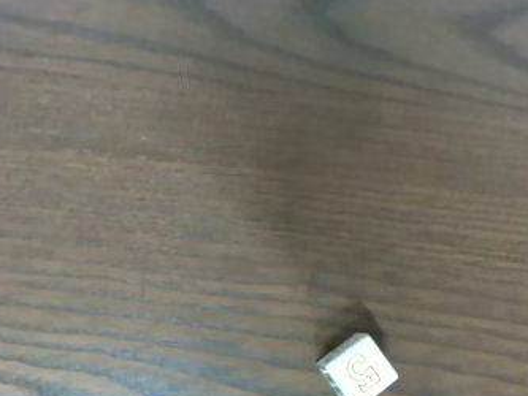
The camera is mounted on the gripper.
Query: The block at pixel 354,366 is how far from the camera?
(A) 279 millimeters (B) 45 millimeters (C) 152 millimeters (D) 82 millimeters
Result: A
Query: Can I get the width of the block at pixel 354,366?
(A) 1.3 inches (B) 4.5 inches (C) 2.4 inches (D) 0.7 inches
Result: A
